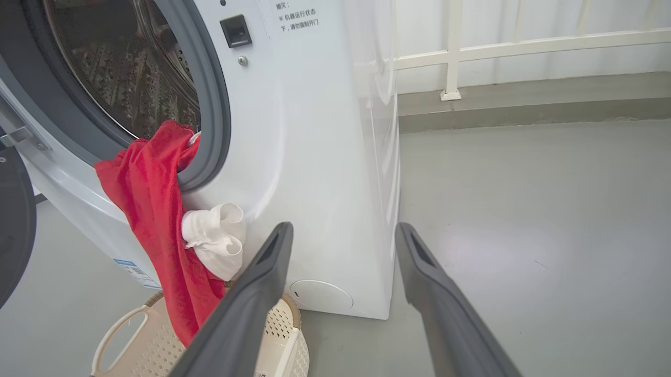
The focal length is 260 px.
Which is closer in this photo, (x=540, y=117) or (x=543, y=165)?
(x=543, y=165)

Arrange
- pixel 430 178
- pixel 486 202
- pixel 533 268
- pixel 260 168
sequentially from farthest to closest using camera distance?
1. pixel 430 178
2. pixel 486 202
3. pixel 533 268
4. pixel 260 168

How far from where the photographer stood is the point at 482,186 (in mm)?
632

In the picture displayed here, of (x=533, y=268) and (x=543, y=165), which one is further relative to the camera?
(x=543, y=165)

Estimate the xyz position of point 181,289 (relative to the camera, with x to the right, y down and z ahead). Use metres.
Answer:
(-0.206, 0.139, 0.333)

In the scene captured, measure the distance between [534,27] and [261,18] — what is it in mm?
947

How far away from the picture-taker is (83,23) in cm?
39.6

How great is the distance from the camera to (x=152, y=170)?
0.321m

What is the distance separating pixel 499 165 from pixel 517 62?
0.449 meters

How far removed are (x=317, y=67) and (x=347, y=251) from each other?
0.212 m

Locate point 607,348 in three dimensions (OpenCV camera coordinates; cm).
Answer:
(37.8, 22.8, 32.6)

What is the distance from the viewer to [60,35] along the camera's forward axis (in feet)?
1.081

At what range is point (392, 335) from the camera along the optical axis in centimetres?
40.7

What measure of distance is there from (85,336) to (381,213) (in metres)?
0.731

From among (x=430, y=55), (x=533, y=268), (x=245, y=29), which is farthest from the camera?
(x=430, y=55)

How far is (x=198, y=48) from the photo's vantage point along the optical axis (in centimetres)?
21.5

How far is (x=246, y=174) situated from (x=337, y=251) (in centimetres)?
14.4

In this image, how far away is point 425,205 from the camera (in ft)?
2.040

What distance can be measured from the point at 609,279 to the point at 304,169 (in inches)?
21.10

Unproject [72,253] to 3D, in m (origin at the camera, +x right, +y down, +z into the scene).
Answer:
(-0.872, 0.224, 0.793)

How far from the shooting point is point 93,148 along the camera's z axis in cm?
35.0

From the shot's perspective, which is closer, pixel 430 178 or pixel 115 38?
pixel 115 38

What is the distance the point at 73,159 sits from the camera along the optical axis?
0.358 meters
